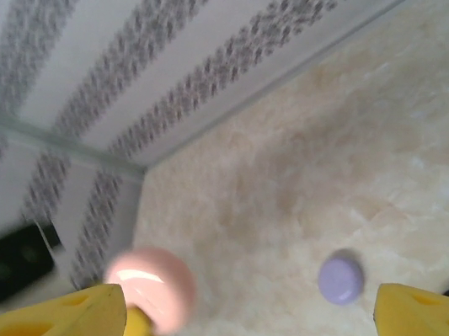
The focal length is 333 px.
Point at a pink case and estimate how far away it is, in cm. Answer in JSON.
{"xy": [152, 290], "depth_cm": 16.0}
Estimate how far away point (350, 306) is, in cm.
34.6
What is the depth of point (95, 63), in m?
0.582
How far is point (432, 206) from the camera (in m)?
0.318
